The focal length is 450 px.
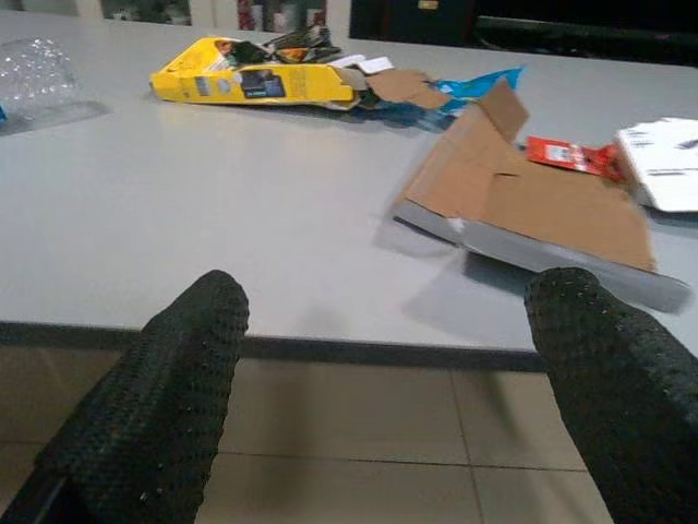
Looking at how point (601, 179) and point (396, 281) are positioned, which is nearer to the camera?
point (396, 281)

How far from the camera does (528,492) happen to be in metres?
0.837

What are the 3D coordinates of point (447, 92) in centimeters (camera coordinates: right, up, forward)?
(9.8, 17.5, 44.5)

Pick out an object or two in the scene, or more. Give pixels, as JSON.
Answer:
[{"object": "clear plastic bottle", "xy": [38, 72]}]

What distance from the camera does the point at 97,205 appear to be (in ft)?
0.898

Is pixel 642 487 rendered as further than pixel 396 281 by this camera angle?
No

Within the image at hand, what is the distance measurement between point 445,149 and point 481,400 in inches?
31.28

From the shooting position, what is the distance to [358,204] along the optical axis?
0.299m

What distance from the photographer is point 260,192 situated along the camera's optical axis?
0.302 meters

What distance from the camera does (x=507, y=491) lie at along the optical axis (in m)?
0.836

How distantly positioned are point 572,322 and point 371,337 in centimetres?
12.8

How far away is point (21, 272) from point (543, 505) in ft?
3.001

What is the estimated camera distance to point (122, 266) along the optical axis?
229 millimetres

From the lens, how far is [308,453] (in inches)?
33.98

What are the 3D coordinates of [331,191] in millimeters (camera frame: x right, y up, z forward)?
(-14, 51, 310)

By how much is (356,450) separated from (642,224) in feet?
2.423

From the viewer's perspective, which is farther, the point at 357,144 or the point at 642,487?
the point at 357,144

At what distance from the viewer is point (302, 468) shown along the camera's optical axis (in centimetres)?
84.0
